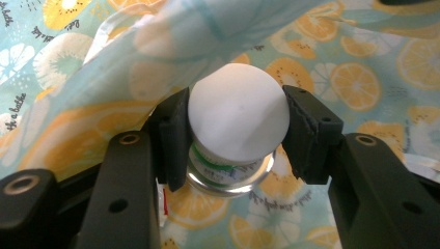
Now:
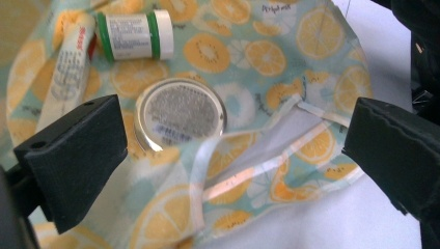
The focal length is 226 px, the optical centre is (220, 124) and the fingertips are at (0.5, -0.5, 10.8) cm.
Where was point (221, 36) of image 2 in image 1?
[304, 60]
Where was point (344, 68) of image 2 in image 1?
out of view
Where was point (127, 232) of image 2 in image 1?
out of view
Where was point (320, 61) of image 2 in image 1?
[429, 93]
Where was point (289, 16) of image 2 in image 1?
[391, 33]
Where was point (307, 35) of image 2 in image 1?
[416, 59]
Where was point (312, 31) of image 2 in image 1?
[426, 55]
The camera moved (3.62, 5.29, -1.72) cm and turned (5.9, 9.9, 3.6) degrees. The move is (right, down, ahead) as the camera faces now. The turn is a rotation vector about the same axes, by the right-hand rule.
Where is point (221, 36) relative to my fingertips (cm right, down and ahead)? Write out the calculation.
Same point in image 1: (304, 60)
Lens distortion: small
With the camera's turn undone = (304, 60) rotated by (-5.9, -9.9, -3.6) degrees = (257, 83)
Shift in y = 83 − 36 = 47 px
Pixels from centre = 83 − 124 = -41 px
Depth = (focal length × move down − pixels from centre × move ahead) / shift = (226 × 5.29 − (-41) × (-1.72)) / 47 = (1195.54 − 70.52) / 47 = 1125.02 / 47 = 23.9 cm
Right of the camera = (x − centre x) × depth / focal length = (221 − 220) × 23.9 / 226 = 0.1 cm
Down from the camera = (y − centre y) × depth / focal length = (36 − 124) × 23.9 / 226 = -9.3 cm
From the fingertips = (right, down, depth) − fingertips = (0.1, -9.3, 23.9) − (0.5, -0.5, 10.8) = (-0.4, -8.8, 13.1) cm
Between the fingers? no
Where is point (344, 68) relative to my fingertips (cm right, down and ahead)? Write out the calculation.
Same point in image 1: out of view, so can't triangulate
Estimated depth ≈ 23.1 cm
Right of the camera = (x − centre x) × depth / focal length = (344 − 220) × 23.1 / 226 = 12.7 cm
Down from the camera = (y − centre y) × depth / focal length = (68 − 124) × 23.1 / 226 = -5.7 cm
From the fingertips = (right, down, depth) − fingertips = (12.7, -5.7, 23.1) − (0.5, -0.5, 10.8) = (12.2, -5.2, 12.3) cm
Between the fingers? no
